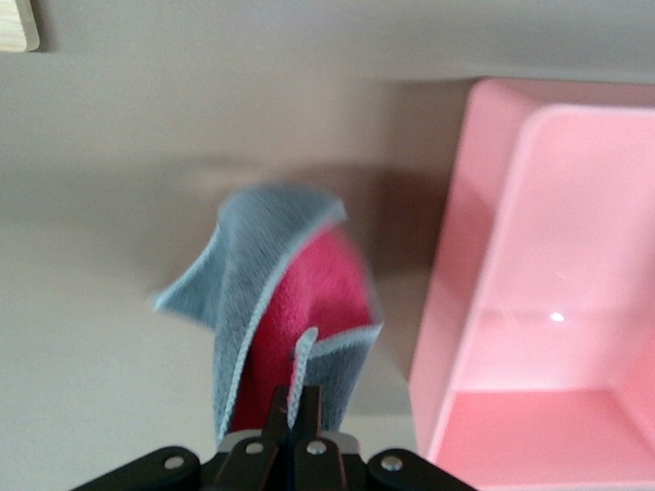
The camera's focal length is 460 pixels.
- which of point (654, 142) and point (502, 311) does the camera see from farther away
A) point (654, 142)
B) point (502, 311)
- B)
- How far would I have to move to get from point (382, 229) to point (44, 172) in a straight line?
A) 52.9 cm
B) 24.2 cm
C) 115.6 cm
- B)
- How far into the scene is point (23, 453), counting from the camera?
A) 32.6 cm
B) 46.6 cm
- B)
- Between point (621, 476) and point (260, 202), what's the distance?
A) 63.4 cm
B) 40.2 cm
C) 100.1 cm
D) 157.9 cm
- B)
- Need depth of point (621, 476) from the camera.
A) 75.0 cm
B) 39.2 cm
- B)
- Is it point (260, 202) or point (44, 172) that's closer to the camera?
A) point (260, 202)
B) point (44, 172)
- A)
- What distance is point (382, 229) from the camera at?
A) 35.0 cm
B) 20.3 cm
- A)
